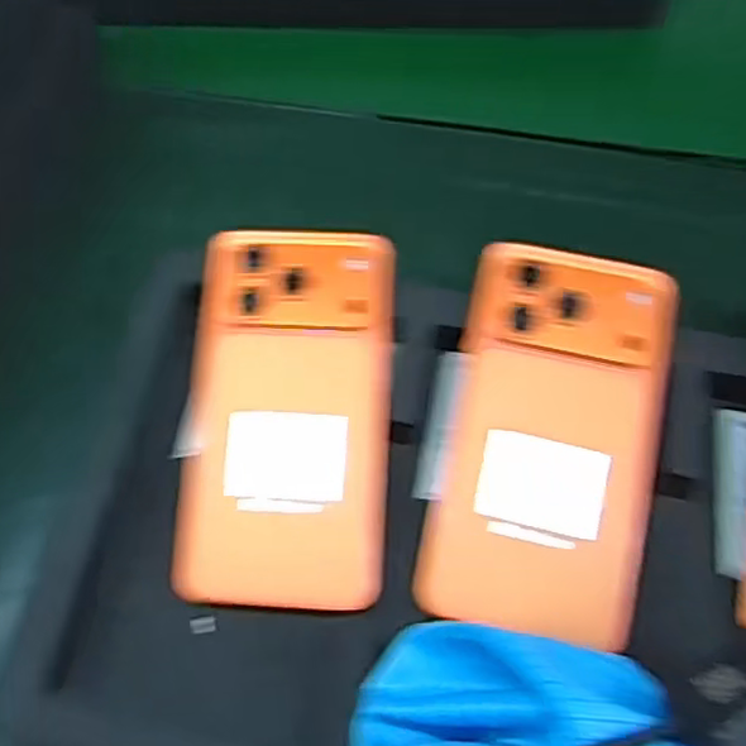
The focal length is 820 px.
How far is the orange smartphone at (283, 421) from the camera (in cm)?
34.4
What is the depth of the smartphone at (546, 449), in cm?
33.2
